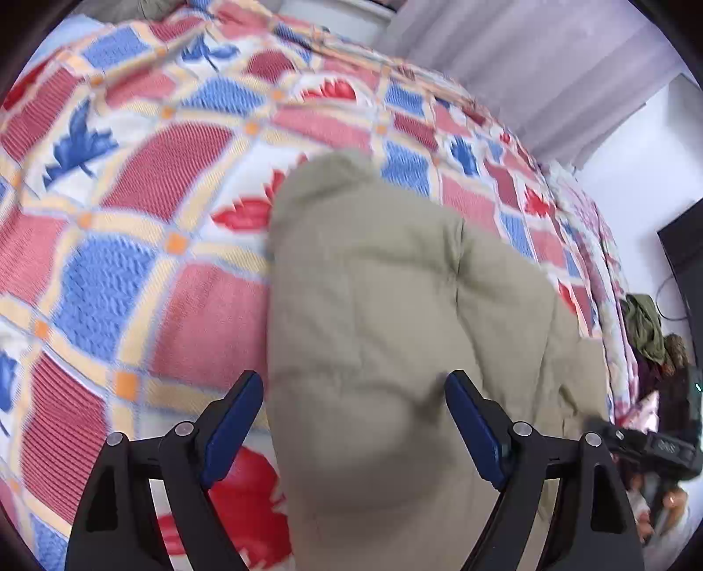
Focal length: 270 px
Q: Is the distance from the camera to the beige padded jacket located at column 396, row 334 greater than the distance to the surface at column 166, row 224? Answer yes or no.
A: no
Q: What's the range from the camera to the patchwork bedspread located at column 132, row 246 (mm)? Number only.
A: 166
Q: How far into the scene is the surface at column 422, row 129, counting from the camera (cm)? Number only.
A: 39.8
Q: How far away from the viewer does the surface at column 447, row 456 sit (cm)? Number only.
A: 10.9
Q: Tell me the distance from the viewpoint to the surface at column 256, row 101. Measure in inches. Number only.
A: 11.0
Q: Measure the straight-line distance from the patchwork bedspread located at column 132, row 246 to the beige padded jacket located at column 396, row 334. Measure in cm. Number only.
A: 21.6
